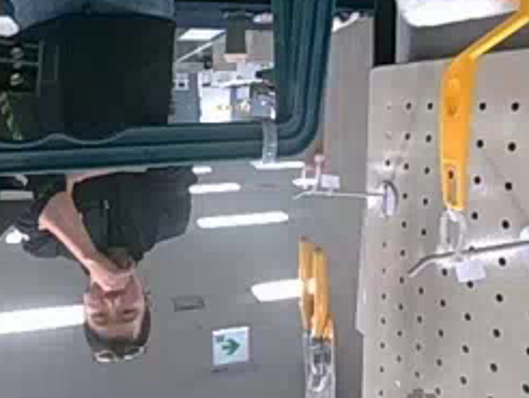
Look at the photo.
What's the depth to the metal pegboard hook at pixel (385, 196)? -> 480 mm.
